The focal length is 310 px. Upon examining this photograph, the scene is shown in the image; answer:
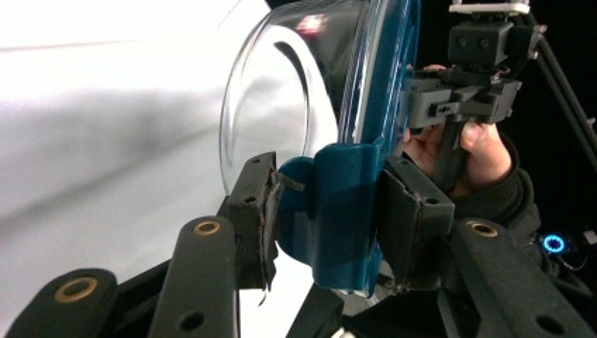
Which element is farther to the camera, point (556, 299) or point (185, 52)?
point (185, 52)

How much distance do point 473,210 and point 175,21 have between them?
32.3 centimetres

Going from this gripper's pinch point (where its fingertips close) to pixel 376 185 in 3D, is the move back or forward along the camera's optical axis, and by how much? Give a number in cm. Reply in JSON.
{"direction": "back", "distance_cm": 2.0}

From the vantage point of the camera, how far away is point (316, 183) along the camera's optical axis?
0.10 metres

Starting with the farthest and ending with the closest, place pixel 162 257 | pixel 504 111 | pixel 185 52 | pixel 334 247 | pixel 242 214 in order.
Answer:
pixel 185 52 > pixel 504 111 > pixel 162 257 > pixel 334 247 > pixel 242 214

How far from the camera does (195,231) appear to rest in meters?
0.07

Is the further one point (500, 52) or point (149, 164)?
point (500, 52)

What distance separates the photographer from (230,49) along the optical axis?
325 mm

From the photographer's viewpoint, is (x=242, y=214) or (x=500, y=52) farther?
(x=500, y=52)

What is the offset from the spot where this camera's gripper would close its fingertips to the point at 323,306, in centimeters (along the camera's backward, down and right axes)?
(-21.2, 13.9, 1.6)

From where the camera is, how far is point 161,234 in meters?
0.19

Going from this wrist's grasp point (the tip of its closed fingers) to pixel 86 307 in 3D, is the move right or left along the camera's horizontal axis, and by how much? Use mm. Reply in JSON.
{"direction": "left", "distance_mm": 45}

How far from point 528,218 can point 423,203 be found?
0.29 m

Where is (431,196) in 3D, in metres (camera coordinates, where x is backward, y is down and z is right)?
(-0.075, 0.007, 0.032)

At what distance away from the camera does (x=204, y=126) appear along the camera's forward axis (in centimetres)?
25.3

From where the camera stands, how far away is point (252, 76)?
160 mm

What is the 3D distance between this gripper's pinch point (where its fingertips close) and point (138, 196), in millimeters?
130

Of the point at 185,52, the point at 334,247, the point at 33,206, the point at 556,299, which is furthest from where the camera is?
the point at 185,52

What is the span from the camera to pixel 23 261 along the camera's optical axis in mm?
135

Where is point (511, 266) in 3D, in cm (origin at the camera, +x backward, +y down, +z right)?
(-5.5, 1.8, 3.9)

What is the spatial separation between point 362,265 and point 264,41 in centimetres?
12.3

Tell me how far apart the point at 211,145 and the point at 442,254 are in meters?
0.21

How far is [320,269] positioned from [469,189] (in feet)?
0.81

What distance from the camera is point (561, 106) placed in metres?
0.89

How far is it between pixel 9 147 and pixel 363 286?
0.18 m

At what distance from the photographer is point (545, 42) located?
0.85 metres

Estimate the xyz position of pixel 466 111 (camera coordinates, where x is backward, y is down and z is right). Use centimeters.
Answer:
(-20.9, -3.9, 11.5)
